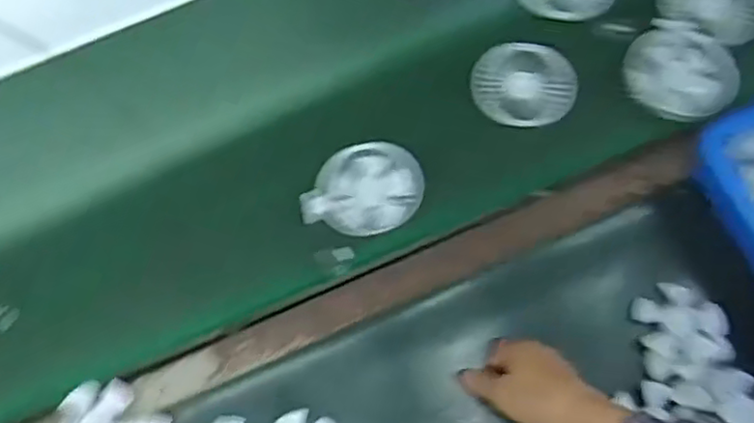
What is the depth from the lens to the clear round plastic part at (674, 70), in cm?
68.4
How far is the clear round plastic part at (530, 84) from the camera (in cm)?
70.4
